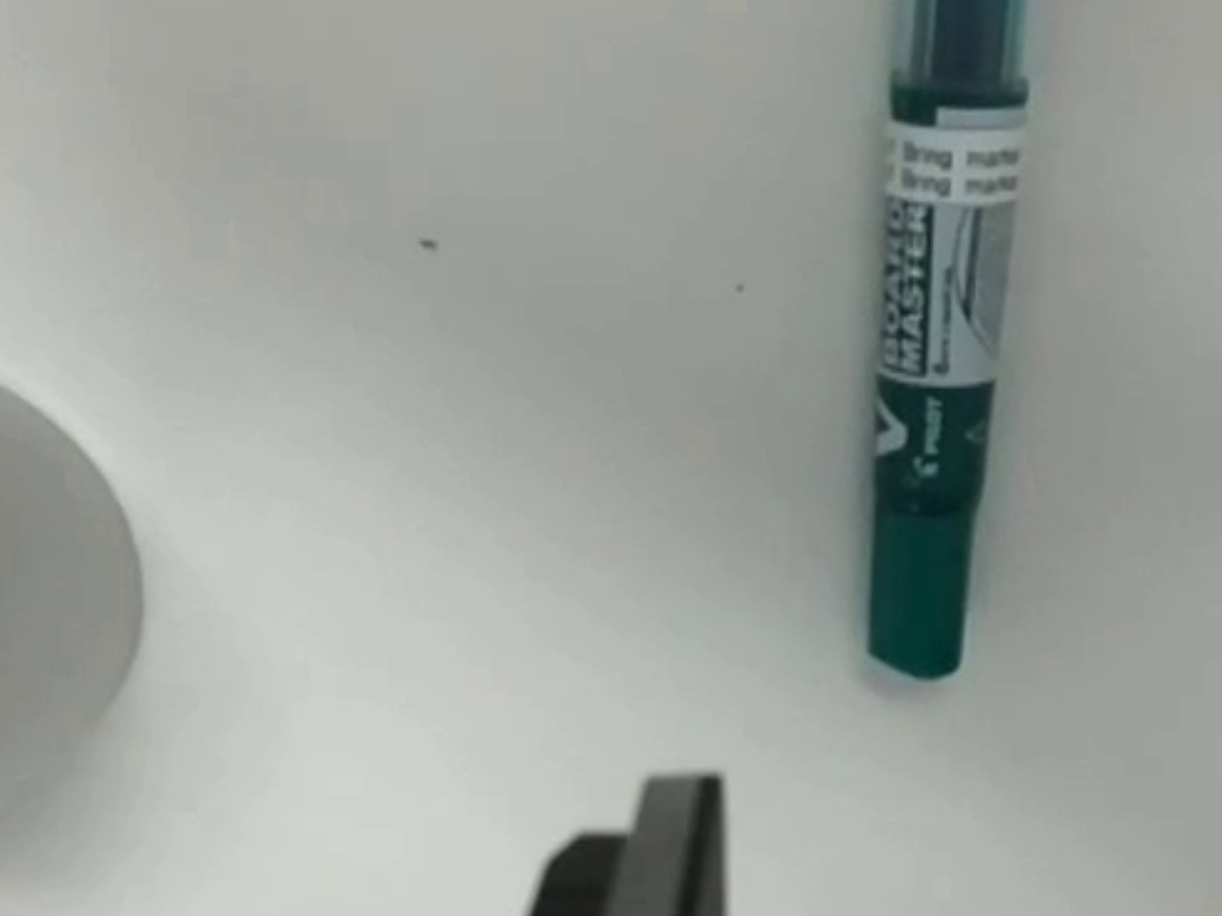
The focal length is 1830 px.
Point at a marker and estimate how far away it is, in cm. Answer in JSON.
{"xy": [959, 93], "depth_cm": 28.6}
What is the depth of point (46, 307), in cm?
32.4
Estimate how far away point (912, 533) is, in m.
0.32
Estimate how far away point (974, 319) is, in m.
0.30
